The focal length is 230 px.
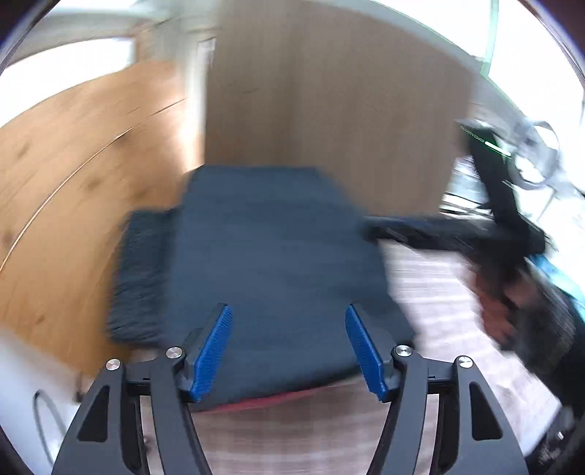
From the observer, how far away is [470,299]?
0.303m

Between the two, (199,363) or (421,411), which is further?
(199,363)

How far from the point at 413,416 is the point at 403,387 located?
1.2 cm

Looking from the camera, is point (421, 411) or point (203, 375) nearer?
point (421, 411)

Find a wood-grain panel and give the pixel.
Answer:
[329,91]

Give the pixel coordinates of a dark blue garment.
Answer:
(270,251)

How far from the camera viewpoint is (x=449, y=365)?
0.062 metres

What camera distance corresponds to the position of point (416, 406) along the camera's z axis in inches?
1.72

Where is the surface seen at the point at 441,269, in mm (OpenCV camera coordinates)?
(277, 42, 344)

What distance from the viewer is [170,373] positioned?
5.7 cm

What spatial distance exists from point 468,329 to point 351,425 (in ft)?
0.817

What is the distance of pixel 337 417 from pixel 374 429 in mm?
45

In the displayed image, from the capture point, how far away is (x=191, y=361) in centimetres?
6.6

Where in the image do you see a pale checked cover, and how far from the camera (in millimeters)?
(438, 292), 306 millimeters

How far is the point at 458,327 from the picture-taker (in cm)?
26.3

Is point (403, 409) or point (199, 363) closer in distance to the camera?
point (403, 409)

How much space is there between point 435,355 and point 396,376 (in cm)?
25.5

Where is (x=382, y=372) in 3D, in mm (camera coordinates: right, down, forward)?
(31, 43, 63)

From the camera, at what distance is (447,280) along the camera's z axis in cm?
32.7

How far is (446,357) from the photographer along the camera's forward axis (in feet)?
0.749
